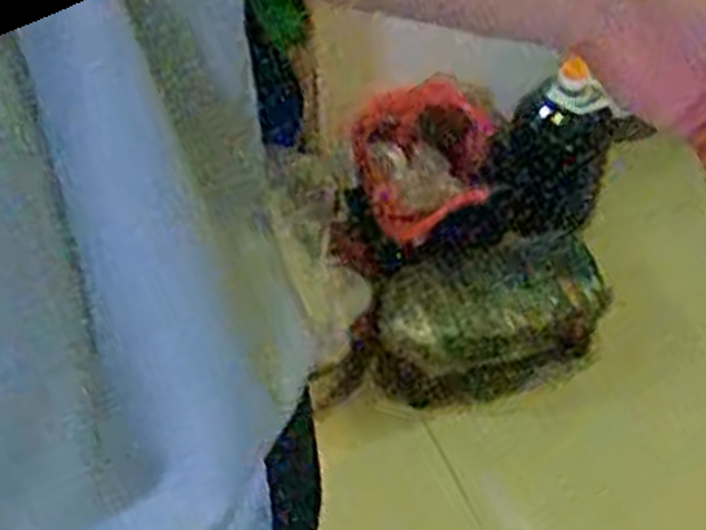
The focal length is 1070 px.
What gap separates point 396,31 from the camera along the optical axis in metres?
1.674

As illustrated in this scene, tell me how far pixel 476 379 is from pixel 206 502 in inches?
44.63

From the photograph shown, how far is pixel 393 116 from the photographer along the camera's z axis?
5.191ft

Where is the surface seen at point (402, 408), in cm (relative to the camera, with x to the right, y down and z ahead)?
(7.3, 21.3, 158.2)

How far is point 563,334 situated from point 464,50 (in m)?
0.484

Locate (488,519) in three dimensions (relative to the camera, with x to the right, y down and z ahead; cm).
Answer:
(19.3, 36.3, 151.3)

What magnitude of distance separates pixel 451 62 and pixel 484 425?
570 millimetres

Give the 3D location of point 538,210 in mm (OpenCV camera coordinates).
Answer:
(272, -79, 1561)

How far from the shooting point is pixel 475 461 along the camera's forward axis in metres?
1.529

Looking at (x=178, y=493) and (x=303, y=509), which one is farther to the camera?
(x=303, y=509)

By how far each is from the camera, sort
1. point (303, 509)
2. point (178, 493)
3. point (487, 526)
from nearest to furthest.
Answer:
point (178, 493) → point (303, 509) → point (487, 526)

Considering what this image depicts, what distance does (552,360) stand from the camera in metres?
1.524

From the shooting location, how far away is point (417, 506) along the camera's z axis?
5.054 feet

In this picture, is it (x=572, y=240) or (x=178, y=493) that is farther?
(x=572, y=240)

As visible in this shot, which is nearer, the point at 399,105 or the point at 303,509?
the point at 303,509

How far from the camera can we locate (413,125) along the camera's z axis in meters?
1.583

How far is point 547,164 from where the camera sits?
158.2 cm

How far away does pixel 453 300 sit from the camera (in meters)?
1.524

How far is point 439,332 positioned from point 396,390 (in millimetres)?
121

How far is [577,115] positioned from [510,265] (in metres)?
0.251

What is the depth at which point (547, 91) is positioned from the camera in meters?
1.607

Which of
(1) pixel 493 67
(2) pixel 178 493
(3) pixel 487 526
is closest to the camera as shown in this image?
(2) pixel 178 493

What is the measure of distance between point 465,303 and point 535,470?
0.842ft
